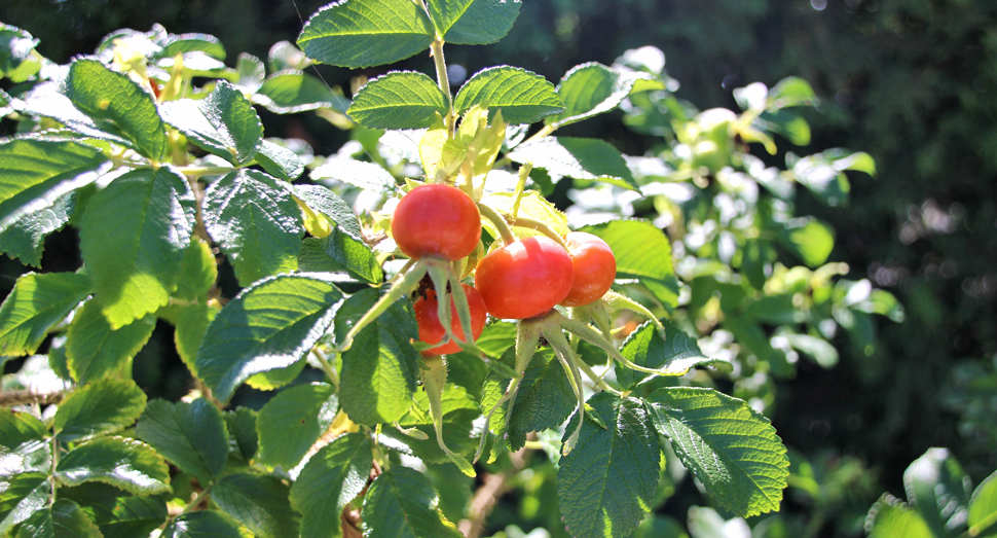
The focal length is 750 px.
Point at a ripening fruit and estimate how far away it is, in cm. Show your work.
Position in the image: (524, 278)
Opposite edges: (481, 292), (570, 262)
Size in pixels = sqrt((570 - 481)**2 + (292 - 262)**2) = 94 px
Real size ~ 2.3 cm
Distance from the camera = focal length * real size / size in pixels = 750 * 2.3 / 94 = 18.4 cm
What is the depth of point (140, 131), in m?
0.208
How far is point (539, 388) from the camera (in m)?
0.203
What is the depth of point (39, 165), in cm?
19.6
